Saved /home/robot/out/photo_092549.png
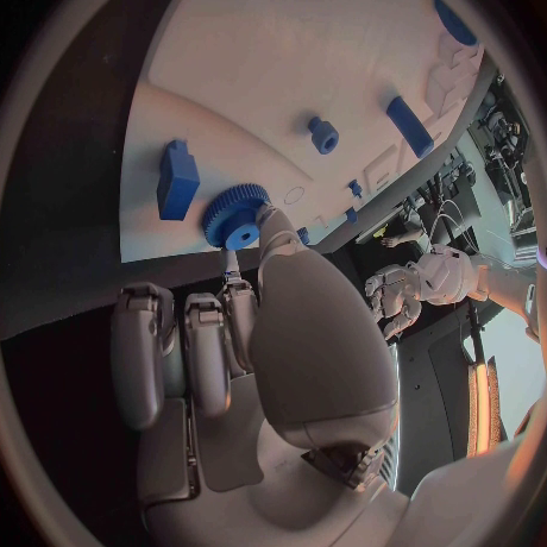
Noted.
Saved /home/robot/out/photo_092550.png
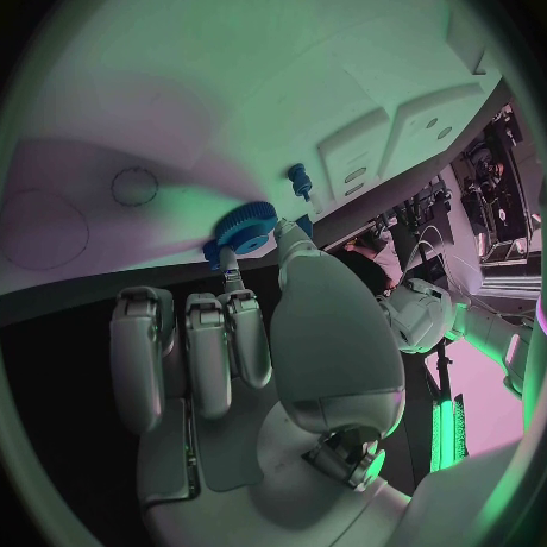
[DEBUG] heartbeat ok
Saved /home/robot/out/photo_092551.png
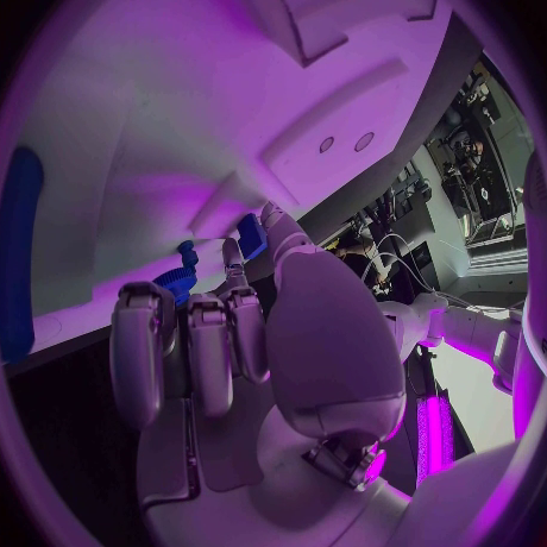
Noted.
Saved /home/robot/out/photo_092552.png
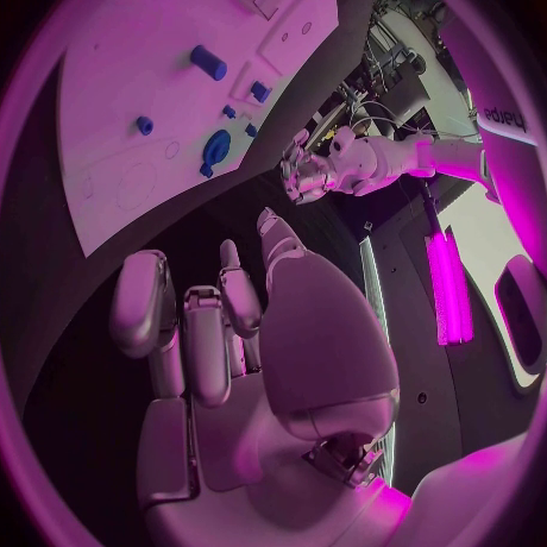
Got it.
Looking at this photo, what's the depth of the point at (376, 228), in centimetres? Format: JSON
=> {"answer_cm": 258.5}
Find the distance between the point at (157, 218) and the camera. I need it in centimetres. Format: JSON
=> {"answer_cm": 25.3}
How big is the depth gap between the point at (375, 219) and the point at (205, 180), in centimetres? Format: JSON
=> {"answer_cm": 221.6}
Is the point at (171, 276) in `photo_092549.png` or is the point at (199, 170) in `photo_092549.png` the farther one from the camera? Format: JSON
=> {"answer": "point at (171, 276) in `photo_092549.png`"}
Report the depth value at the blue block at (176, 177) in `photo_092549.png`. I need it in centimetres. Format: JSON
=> {"answer_cm": 5.1}
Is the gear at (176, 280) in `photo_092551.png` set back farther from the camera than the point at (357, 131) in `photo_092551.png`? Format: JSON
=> {"answer": true}
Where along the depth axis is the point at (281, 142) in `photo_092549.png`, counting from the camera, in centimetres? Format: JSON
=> {"answer_cm": 8.1}
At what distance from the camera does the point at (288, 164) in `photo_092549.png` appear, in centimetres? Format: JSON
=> {"answer_cm": 11.3}
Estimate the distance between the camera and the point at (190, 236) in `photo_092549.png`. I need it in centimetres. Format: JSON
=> {"answer_cm": 12.7}
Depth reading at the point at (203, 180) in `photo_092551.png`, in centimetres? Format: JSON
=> {"answer_cm": 7.9}
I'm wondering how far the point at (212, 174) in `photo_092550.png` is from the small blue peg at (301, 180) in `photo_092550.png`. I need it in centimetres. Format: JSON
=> {"answer_cm": 5.9}
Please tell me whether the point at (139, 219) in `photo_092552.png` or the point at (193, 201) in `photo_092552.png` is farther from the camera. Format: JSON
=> {"answer": "point at (193, 201) in `photo_092552.png`"}
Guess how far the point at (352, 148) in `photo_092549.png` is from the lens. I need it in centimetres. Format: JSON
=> {"answer_cm": 11.8}
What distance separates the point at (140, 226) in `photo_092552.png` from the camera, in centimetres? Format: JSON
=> {"answer_cm": 22.0}
